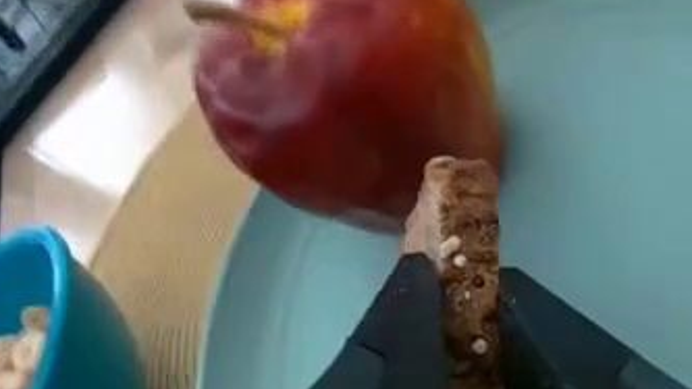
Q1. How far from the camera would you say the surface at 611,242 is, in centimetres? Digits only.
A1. 16.0

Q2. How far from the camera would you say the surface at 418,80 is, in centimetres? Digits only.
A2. 15.5

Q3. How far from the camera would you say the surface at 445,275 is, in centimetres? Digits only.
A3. 9.0

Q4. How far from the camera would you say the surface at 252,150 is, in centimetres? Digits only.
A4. 16.8

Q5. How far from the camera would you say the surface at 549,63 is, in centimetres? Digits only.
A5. 20.6

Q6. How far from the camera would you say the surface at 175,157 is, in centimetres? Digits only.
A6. 38.1

